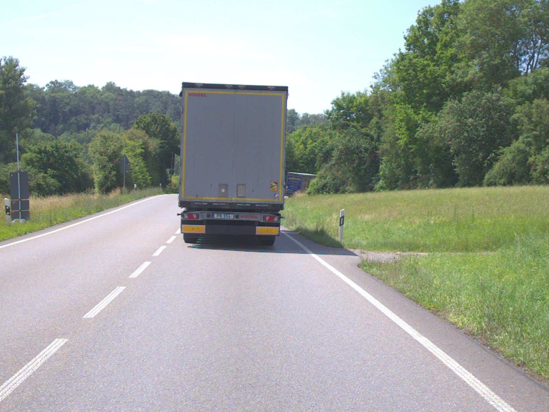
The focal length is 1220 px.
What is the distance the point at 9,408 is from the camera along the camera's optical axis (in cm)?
844

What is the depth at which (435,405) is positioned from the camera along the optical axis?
345 inches

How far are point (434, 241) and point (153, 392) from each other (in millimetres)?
23714

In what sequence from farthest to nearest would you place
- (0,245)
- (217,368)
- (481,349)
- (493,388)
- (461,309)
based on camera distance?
(0,245) → (461,309) → (481,349) → (217,368) → (493,388)

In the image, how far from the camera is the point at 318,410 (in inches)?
334

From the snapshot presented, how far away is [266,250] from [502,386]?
64.3 ft

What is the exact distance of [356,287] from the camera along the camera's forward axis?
18.9m

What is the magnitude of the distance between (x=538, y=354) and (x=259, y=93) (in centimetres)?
2002

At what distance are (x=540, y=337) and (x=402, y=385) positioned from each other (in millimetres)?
3436

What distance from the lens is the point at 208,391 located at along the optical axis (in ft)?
30.0

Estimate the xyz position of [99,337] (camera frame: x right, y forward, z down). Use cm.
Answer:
(-175, 1217, 131)

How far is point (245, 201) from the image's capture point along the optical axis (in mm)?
28580

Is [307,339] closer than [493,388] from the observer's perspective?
No

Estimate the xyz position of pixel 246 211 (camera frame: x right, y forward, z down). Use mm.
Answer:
(-741, 32058, 145)

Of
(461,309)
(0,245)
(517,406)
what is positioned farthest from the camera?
(0,245)

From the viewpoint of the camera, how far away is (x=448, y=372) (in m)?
10.3

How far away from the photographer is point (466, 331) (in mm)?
13650

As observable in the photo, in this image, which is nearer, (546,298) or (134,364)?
(134,364)

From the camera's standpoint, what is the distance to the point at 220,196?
28.6m

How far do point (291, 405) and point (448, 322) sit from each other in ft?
19.9

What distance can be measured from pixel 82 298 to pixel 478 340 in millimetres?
5753

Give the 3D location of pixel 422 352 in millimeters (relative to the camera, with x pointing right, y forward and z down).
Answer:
(1393, 11434, 1369)

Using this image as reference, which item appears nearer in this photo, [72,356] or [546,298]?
[72,356]
